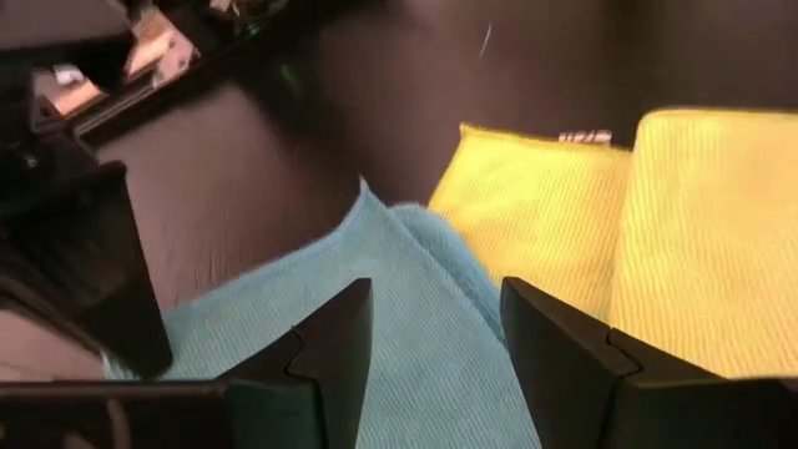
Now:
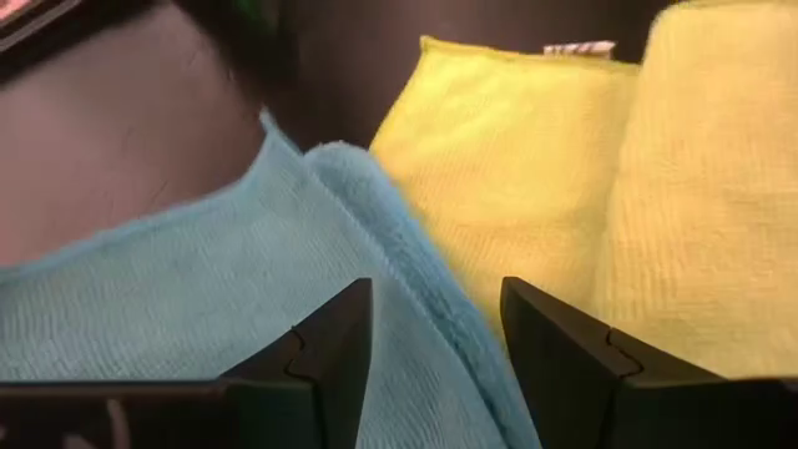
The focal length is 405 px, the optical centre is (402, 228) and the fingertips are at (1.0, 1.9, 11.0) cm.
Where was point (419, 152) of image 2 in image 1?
[466, 216]
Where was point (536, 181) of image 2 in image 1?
[560, 241]
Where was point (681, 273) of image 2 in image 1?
[672, 309]
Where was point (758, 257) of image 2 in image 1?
[727, 299]
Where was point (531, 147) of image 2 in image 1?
[554, 215]
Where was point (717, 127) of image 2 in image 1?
[689, 201]
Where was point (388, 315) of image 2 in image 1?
[466, 342]
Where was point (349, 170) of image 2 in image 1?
[425, 224]
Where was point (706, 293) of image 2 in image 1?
[692, 326]
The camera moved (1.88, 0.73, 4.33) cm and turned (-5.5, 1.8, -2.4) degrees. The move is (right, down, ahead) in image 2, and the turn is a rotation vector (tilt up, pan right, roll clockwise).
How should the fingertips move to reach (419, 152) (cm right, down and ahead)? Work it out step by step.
In image 1: (466, 216)
Lens distortion: small
Without the rotation = (466, 216) rotated by (5.5, -1.8, 2.4) degrees = (455, 179)
Parallax in x = 455 - 419 = 36 px
Pixels from centre = 455 - 402 = 53 px
Depth = (focal length × move right - pixels from centre × move ahead) / parallax = (405 × 1.88 - 53 × 4.33) / 36 = (761.4 - 229.49) / 36 = 531.91 / 36 = 14.8 cm
Right of the camera = (x - centre x) × depth / focal length = (419 - 402) × 14.8 / 405 = 0.6 cm
Down from the camera = (y - centre y) × depth / focal length = (152 - 228) × 14.8 / 405 = -2.8 cm
From the fingertips = (right, down, depth) - fingertips = (0.6, -2.8, 14.8) - (1.0, 1.9, 11.0) = (-0.4, -4.7, 3.8) cm
If I closed now, would that point be between the fingertips? no
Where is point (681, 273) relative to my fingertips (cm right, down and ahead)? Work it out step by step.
In image 1: (672, 309)
Lens distortion: small
Without the rotation = (672, 309) rotated by (5.5, -1.8, 2.4) degrees = (647, 279)
Parallax in x = 647 - 681 = -34 px
Pixels from centre = 647 - 402 = 245 px
Depth = (focal length × move right - pixels from centre × move ahead) / parallax = (405 × 1.88 - 245 × 4.33) / (-34) = (761.4 - 1060.85) / (-34) = -299.45 / (-34) = 8.8 cm
Right of the camera = (x - centre x) × depth / focal length = (681 - 402) × 8.8 / 405 = 6.1 cm
Down from the camera = (y - centre y) × depth / focal length = (273 - 228) × 8.8 / 405 = 1.0 cm
From the fingertips = (right, down, depth) - fingertips = (6.1, 1.0, 8.8) - (1.0, 1.9, 11.0) = (5.1, -0.9, -2.2) cm
If I closed now, would that point be between the fingertips? no
